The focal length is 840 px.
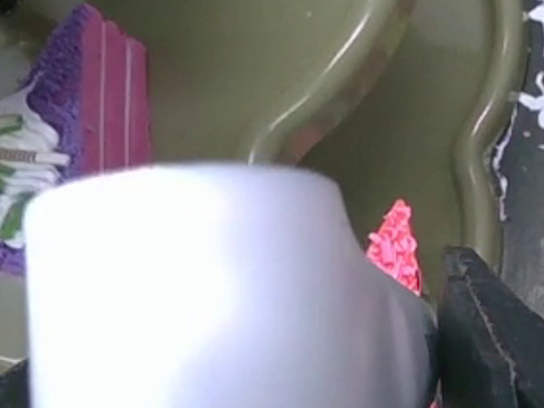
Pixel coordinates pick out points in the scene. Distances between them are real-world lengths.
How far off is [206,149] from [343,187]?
0.424 ft

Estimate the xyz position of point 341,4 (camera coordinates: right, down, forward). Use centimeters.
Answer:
(1.9, -5.2, 21.6)

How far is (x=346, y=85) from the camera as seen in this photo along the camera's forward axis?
21.0cm

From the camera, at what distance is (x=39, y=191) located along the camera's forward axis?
0.204 m

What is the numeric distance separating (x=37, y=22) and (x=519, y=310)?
18.9 cm

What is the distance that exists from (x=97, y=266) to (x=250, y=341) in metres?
0.015

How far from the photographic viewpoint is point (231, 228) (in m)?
0.078

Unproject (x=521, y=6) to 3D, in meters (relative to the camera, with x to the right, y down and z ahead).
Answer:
(0.101, -0.079, 0.323)

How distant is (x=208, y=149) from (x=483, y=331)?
13.8 cm

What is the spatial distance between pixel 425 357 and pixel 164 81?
14.4cm

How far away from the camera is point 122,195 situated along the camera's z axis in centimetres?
7.8

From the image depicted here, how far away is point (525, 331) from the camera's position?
0.321 ft

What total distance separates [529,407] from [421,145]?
265mm

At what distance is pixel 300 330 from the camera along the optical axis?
0.260ft

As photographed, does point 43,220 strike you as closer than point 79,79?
Yes

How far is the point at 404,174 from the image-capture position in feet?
1.097

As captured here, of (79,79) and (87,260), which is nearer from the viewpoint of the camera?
(87,260)

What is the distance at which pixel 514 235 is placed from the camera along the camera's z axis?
1.037ft

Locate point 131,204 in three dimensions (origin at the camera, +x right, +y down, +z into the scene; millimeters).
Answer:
(-12, 0, 78)

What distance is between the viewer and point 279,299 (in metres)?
0.078
